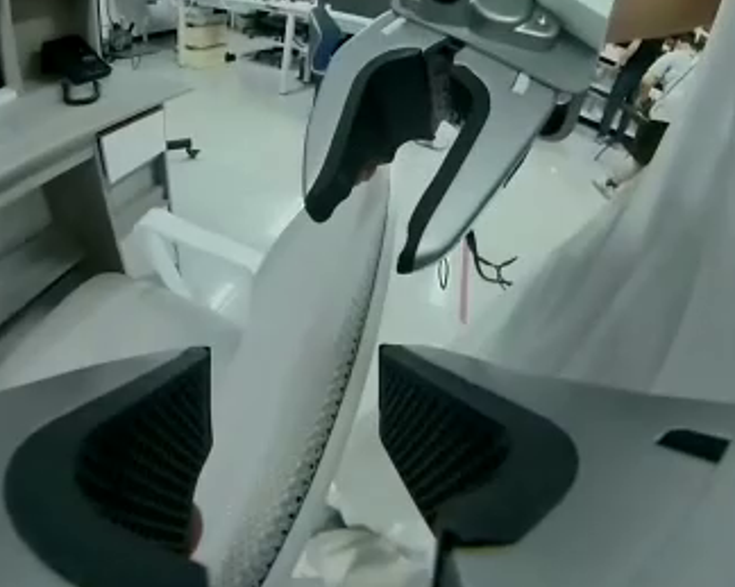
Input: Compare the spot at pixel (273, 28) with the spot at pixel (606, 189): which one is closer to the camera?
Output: The spot at pixel (606, 189).
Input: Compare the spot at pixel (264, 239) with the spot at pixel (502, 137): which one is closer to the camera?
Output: The spot at pixel (502, 137).
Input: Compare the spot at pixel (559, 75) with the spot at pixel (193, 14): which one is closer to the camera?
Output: The spot at pixel (559, 75).
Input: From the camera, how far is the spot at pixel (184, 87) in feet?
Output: 2.2 ft.
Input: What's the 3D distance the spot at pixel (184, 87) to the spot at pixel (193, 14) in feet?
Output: 8.7 ft.
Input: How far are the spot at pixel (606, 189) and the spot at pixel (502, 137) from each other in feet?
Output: 10.3 ft.
